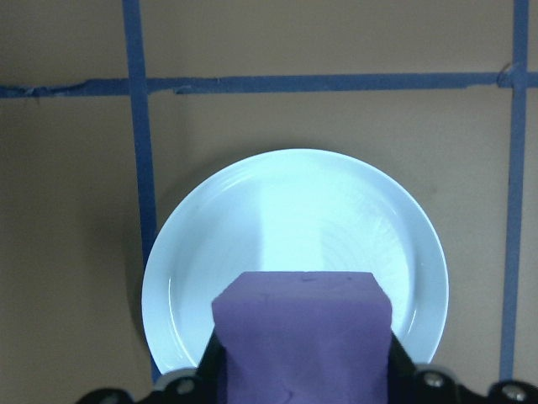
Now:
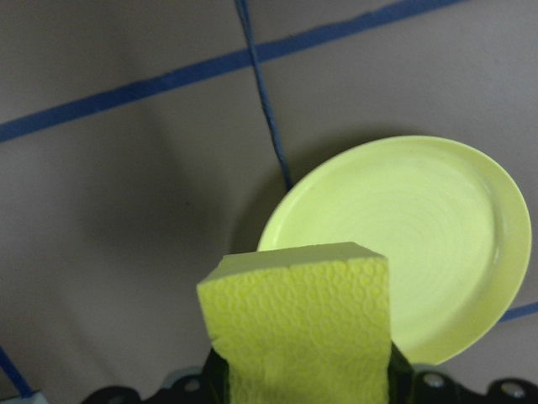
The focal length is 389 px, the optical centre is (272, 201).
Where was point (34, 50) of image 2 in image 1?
out of view
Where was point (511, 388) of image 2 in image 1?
on the gripper
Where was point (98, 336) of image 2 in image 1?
out of view
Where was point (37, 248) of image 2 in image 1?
out of view
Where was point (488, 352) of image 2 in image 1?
out of view
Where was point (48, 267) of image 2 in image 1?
out of view
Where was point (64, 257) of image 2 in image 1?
out of view
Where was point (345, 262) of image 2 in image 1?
moved
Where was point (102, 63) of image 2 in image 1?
out of view
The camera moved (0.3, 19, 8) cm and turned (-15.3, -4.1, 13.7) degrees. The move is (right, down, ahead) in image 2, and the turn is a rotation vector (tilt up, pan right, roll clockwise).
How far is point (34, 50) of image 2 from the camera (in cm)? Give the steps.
Same point in image 1: out of view, so can't triangulate
Depth by eye: about 21.4 cm
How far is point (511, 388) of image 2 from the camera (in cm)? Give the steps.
Same point in image 1: it moves with the camera, so can't triangulate
Depth by eye: about 10.2 cm
